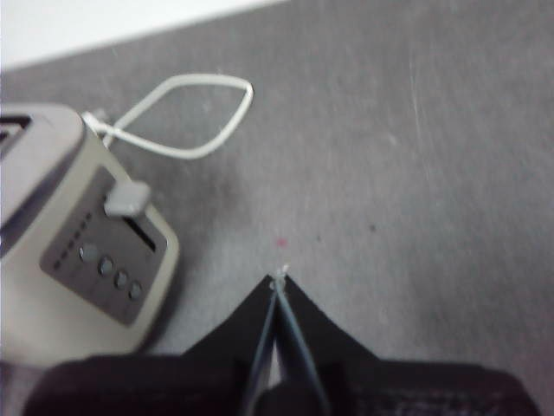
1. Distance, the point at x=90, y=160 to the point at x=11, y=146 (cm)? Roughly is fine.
5
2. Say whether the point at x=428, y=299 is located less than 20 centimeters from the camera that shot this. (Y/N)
N.
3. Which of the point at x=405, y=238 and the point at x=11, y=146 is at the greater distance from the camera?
point at x=405, y=238
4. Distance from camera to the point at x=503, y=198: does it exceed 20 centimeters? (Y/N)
Y.
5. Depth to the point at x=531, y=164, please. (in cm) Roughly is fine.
38
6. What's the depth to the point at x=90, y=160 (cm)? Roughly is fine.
27
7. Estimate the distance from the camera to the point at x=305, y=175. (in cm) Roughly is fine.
43
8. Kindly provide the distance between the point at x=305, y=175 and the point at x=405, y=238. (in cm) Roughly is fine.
13
